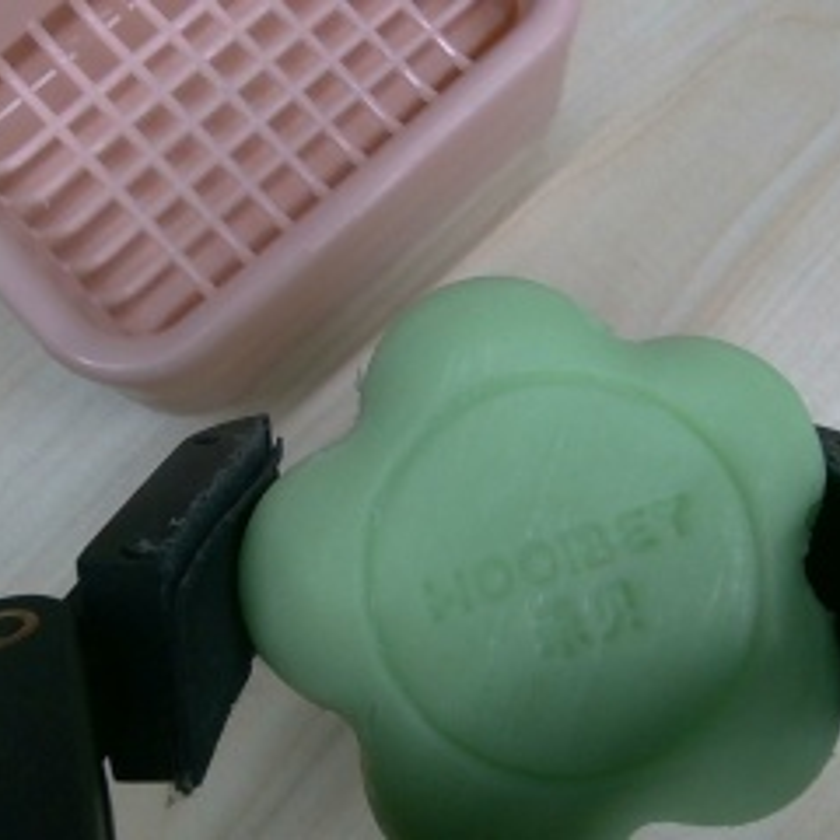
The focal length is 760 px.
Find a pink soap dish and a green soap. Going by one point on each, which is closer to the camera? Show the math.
Pink soap dish: pixel (176, 159), depth ≈ 15.7 cm
Green soap: pixel (526, 593), depth ≈ 7.3 cm
Comparison: 7.3 < 15.7
Answer: green soap
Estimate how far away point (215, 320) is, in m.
0.134
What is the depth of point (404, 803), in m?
0.075
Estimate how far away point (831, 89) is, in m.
0.173
